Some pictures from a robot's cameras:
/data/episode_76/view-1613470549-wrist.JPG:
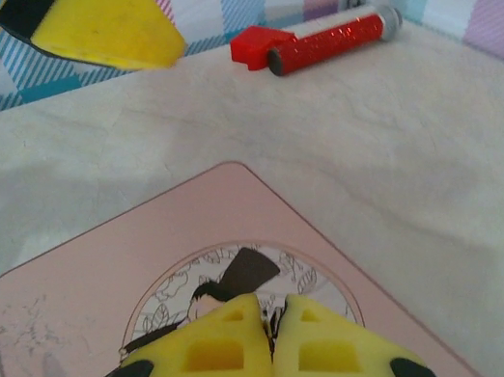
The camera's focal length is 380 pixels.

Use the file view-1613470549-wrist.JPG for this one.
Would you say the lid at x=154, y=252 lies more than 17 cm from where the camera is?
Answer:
yes
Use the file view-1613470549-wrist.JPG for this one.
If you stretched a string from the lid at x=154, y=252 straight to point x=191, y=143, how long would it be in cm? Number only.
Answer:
22.8
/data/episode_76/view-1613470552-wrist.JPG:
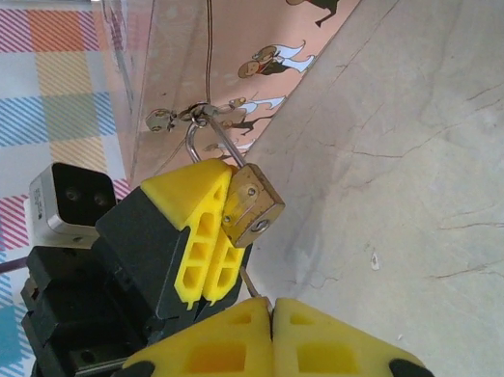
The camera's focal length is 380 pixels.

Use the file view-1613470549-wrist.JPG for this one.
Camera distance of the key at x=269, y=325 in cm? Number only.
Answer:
7.8
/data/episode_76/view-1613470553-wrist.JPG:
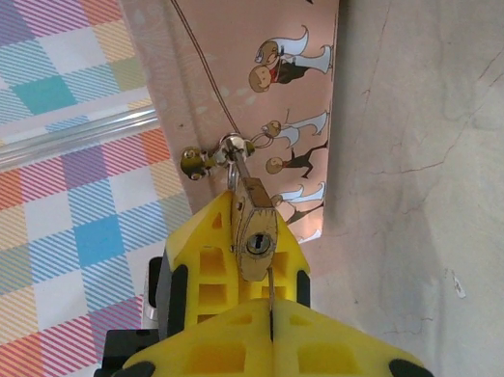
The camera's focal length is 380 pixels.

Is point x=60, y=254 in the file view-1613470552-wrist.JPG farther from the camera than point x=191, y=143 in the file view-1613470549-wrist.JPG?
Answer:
no
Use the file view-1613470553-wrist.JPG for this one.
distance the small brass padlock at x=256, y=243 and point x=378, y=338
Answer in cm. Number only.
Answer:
17.7
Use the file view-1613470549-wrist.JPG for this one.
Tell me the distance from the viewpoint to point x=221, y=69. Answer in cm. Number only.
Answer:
55.6
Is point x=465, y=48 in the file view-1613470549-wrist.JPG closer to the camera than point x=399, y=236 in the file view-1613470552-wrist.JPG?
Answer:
no
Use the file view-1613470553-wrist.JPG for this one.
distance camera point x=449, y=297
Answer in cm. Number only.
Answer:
16.2
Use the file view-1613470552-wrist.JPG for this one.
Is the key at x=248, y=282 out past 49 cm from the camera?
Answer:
no
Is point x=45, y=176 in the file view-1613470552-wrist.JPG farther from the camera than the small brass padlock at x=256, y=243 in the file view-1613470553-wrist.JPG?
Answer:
yes
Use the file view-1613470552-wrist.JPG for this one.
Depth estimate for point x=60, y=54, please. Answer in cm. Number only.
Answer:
71.5
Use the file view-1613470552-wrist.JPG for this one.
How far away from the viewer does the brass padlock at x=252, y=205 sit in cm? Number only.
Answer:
16.2
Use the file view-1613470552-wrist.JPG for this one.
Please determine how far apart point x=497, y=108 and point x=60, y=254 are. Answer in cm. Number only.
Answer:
18.6
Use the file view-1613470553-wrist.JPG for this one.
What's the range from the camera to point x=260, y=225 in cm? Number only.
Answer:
13.1
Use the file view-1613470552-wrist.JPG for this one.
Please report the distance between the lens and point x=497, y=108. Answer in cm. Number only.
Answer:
11.2
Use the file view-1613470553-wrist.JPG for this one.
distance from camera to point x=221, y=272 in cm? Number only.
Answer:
13.9
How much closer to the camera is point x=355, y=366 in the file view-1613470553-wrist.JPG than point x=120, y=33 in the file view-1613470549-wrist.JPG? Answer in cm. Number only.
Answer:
10.6
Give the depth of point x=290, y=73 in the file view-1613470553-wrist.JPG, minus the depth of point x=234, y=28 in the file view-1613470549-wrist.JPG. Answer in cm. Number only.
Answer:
-52.0
